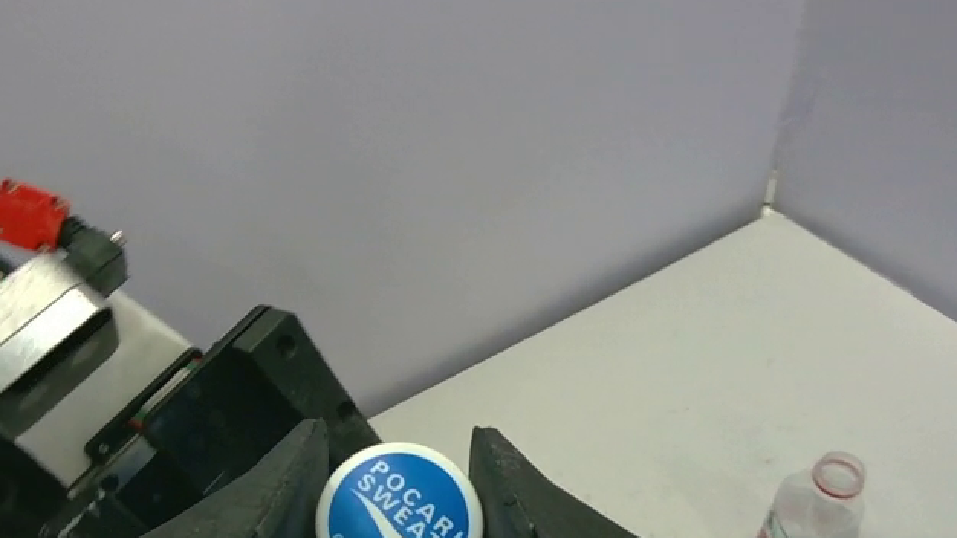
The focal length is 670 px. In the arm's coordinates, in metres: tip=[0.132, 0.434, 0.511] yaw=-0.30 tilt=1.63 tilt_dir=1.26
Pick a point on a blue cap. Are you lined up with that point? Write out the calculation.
Blue cap: pixel (401, 518)
Where the gripper would land if lowered straight down: below the picture
Gap right in the picture ≈ 0.005 m
Gap up in the picture ≈ -0.031 m (measured in the arm's xy plane; from this camera angle, the point appears above the landing spot)
Picture right, in the arm's axes = (cos(yaw), sin(yaw)) = (cos(-0.30), sin(-0.30)) = (0.955, -0.296)
Picture up, in the arm's axes = (-sin(yaw), cos(yaw)) = (0.296, 0.955)
Move = gap right · picture right + gap up · picture up = 0.005 · (0.955, -0.296) + (-0.031) · (0.296, 0.955) = (-0.004, -0.031) m
Goal = tip + move = (0.132, 0.434) + (-0.004, -0.031) = (0.128, 0.403) m
Length of the move = √((-0.004)² + (-0.031)²) = 0.031 m
Lined up (within 0.02 m)? 0.031 ≥ 0.02, so no
